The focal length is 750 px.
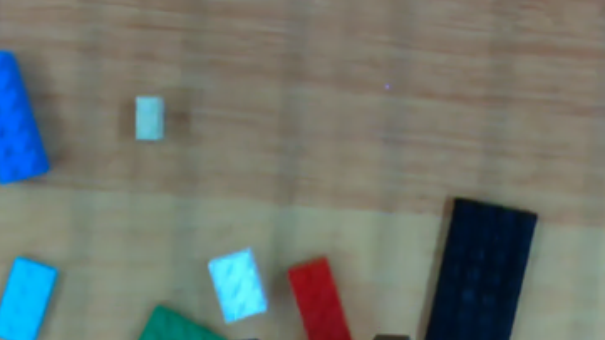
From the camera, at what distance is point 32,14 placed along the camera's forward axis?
11.59 inches

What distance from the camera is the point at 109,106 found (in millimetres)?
297

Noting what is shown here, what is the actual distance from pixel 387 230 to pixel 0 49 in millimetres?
166

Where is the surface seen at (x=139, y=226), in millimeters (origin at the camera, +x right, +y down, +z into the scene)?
(-64, 22, 301)

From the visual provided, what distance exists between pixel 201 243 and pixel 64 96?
0.257ft

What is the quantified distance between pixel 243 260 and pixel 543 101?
13.1 centimetres

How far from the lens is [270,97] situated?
0.964ft

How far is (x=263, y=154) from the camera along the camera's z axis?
296mm

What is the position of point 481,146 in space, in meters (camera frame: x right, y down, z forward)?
(0.070, -0.009, 0.292)

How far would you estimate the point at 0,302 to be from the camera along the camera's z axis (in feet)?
1.002

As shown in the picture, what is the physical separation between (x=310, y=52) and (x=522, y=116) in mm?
85

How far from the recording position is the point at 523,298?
29.7cm

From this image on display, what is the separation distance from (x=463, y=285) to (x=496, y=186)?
0.041 m

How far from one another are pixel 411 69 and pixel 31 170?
0.491 ft

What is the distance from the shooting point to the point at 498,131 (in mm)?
292

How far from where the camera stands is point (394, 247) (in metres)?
0.297

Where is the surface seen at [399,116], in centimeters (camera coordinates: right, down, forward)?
(3.8, -2.1, 29.3)

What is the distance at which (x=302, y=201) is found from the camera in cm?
29.7
